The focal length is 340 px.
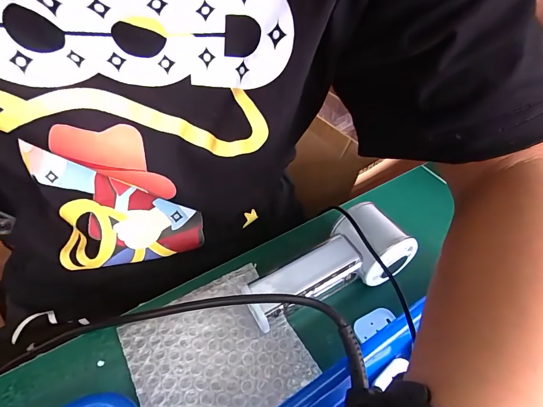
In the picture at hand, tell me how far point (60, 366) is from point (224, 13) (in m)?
0.277

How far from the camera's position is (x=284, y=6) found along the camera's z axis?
0.194 metres

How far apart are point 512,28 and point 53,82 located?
0.258 metres

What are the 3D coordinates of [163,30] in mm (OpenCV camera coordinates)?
(-64, -103, 201)

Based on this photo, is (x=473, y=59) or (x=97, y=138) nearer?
(x=473, y=59)

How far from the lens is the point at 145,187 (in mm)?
266

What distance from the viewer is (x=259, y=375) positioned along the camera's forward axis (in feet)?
0.846

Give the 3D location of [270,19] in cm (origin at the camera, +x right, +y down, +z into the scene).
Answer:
(0.0, -10.9, 20.0)

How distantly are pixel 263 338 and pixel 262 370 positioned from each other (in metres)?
0.024

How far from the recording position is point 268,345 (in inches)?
10.75

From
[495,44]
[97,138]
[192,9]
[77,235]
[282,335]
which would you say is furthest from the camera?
[77,235]

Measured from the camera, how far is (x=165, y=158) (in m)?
0.251

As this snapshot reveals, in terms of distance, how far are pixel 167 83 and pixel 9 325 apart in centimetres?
27.9

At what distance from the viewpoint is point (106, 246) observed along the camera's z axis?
0.297 metres

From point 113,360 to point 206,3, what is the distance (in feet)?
0.848

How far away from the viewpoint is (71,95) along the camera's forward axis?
21.4 centimetres

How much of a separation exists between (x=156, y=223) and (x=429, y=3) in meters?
0.264

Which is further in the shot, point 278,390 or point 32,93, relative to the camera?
point 278,390

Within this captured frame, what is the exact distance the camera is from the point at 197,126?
24.2 cm

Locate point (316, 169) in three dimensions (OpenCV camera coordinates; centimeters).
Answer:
(8.2, -6.3, 62.0)

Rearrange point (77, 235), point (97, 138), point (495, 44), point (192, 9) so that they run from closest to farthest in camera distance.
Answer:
1. point (495, 44)
2. point (192, 9)
3. point (97, 138)
4. point (77, 235)

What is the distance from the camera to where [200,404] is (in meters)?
0.237
